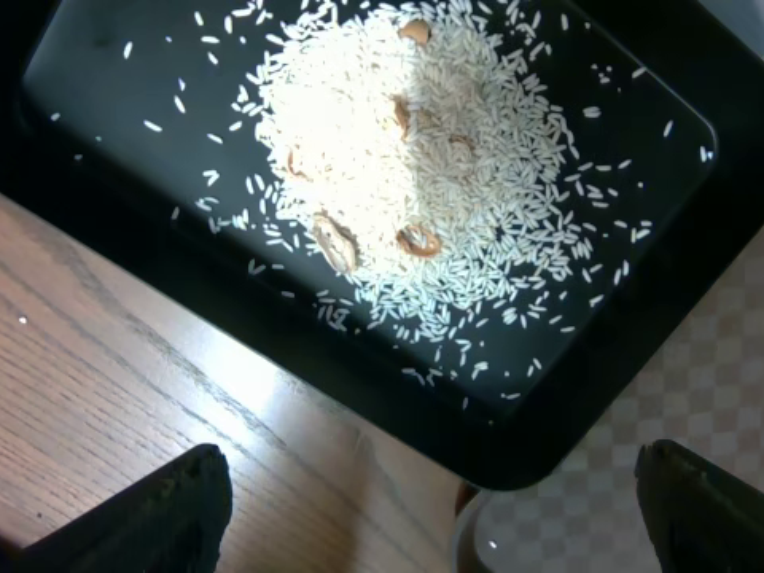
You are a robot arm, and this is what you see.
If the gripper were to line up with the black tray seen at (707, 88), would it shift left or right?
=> right
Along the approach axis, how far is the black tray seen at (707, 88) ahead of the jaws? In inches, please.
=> 5.7 in
